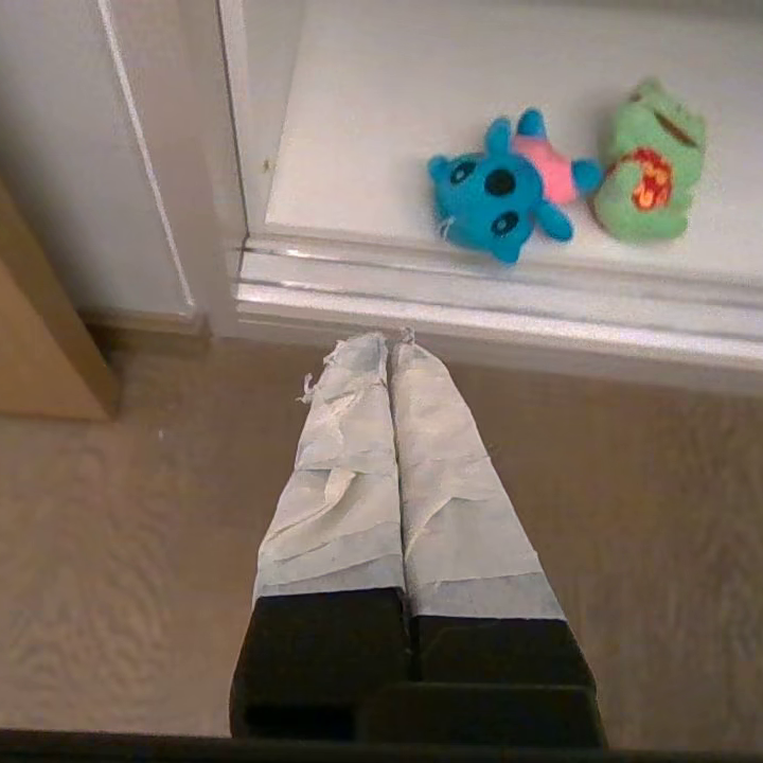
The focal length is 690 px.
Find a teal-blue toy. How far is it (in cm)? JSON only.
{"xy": [506, 187], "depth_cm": 69.2}
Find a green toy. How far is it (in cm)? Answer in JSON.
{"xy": [656, 141], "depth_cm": 71.9}
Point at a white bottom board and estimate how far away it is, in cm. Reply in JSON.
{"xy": [415, 67], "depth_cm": 85.4}
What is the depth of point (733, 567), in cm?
68.3
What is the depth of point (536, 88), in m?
0.841
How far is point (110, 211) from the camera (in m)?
0.599
